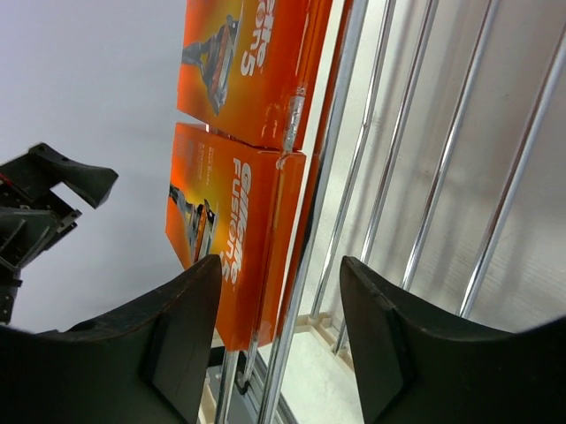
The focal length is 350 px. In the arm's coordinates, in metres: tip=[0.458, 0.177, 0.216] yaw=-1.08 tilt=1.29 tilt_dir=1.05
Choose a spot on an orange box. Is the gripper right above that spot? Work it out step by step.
Orange box: at (234, 190)
Spot straight below the gripper: (526, 249)
Offset right in the picture ≈ -0.026 m
Offset up in the picture ≈ 0.030 m
Picture right, in the arm's axes = (cos(yaw), sin(yaw)) = (cos(-1.08), sin(-1.08)) = (0.471, -0.882)
Picture up, in the arm's axes = (-sin(yaw), cos(yaw)) = (0.882, 0.471)
Move = offset right * picture right + offset up * picture up = -0.026 * (0.471, -0.882) + 0.030 * (0.882, 0.471) = (0.014, 0.037) m
Target = tip + move = (0.458, 0.177) + (0.014, 0.037) = (0.472, 0.214) m
Distance to move = sqrt(0.014^2 + 0.037^2) = 0.040 m
Lined up (within 0.02 m)? 0.040 >= 0.02, so no
